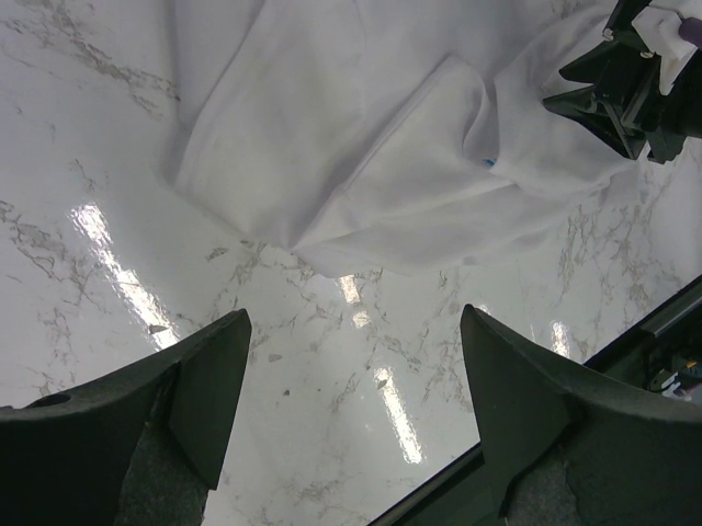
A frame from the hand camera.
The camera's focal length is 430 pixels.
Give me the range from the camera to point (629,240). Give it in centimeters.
47.7
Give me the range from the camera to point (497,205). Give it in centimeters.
35.0
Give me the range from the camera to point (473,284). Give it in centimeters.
39.1
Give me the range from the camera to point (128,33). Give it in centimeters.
23.2
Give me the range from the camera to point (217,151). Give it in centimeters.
26.6
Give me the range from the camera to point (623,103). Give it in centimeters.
22.5
